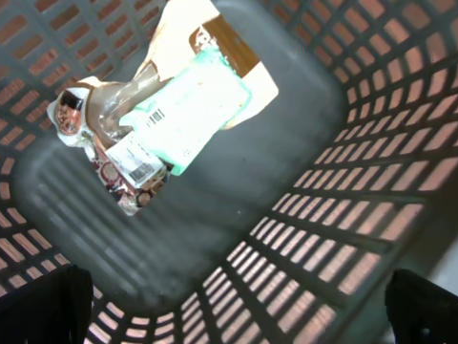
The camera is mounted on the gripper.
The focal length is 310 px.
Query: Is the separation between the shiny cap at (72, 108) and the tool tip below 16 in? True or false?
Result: True
